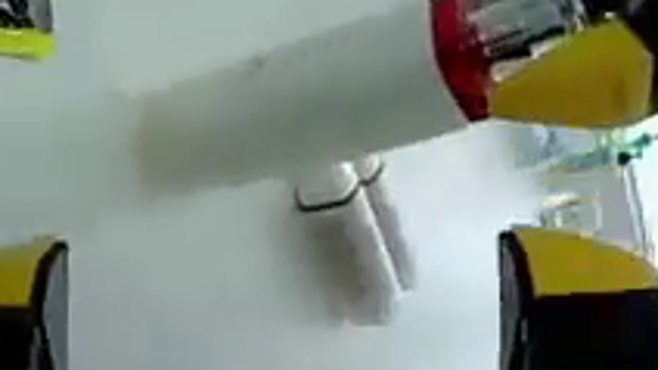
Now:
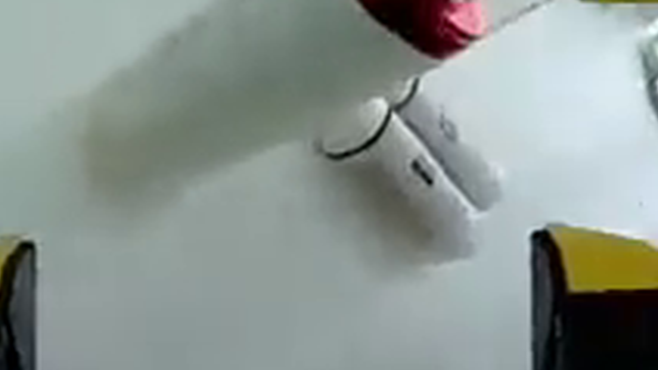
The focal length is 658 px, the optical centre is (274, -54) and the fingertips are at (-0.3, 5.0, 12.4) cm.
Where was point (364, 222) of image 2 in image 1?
[313, 273]
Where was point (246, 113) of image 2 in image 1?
[284, 140]
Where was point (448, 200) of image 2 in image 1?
[384, 270]
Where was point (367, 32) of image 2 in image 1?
[439, 95]
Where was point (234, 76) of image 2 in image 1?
[314, 100]
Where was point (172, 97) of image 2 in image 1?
[239, 110]
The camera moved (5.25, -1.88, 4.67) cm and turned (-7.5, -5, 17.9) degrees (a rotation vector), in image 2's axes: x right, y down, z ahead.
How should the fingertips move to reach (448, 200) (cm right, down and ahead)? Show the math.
Match in image 1: (384, 270)
Lens distortion: too large to triangulate
Estimated depth ≈ 28.3 cm
Right of the camera ≈ 8.1 cm
Down from the camera ≈ 11.8 cm
Offset = (right, down, depth) − fingertips = (8.1, 11.8, 28.3) − (-0.3, 5.0, 12.4) = (8.4, 6.8, 15.9) cm
Is that point where the fingertips would close? no
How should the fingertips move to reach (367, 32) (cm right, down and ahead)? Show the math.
Match in image 1: (439, 95)
Lens distortion: small
With the camera's turn undone = (439, 95) rotated by (7.5, 5, -17.9) degrees = (523, -56)
Disparity in x = 523 − 367 = 156 px
Pixels from centre = 523 − 274 = 249 px
Depth = (focal length × move right − pixels from centre × move ahead) ÷ disparity = (658 × 5.25 − 249 × 4.67) ÷ 156 = (3454.5 − 1162.83) ÷ 156 = 2291.67 ÷ 156 = 14.7 cm
Right of the camera = (x − centre x) × depth ÷ focal length = (367 − 274) × 14.7 ÷ 658 = 2.1 cm
Down from the camera = (y − centre y) × depth ÷ focal length = (32 − (-54)) × 14.7 ÷ 658 = 1.9 cm
Offset = (right, down, depth) − fingertips = (2.1, 1.9, 14.7) − (-0.3, 5.0, 12.4) = (2.4, -3.1, 2.3) cm
Is that point where the fingertips would close? no
